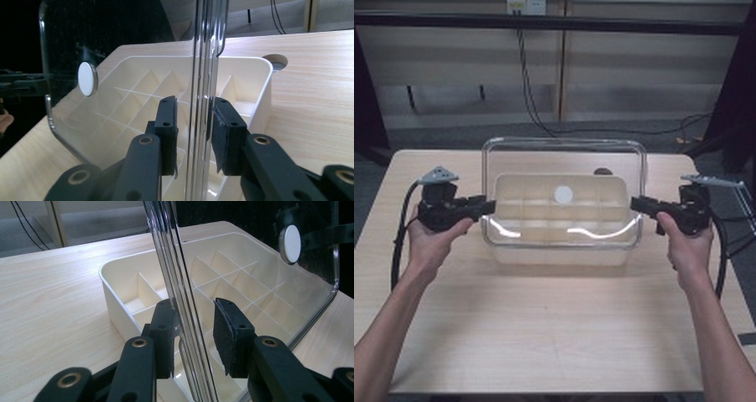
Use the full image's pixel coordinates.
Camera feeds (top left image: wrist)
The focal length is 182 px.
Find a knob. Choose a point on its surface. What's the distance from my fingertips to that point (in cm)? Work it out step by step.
Where the fingertips would meet: pixel (190, 114), depth ≈ 11.2 cm
Knob: pixel (87, 78), depth ≈ 22.5 cm
Ahead = object depth - fingertip depth = 22.5 - 11.2 = 11.3 cm
Right of the fingertips ≈ -12.0 cm
Down from the fingertips ≈ -3.6 cm
Total distance = √(ahead² + right² + down²) = √(11.3² + (-12.0)² + (-3.6)²) = 16.9 cm
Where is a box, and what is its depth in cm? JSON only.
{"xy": [258, 104], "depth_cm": 17.6}
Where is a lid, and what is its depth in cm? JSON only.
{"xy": [125, 37], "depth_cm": 17.4}
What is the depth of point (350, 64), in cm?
24.7
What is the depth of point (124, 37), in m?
0.175
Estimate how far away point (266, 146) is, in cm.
6.7
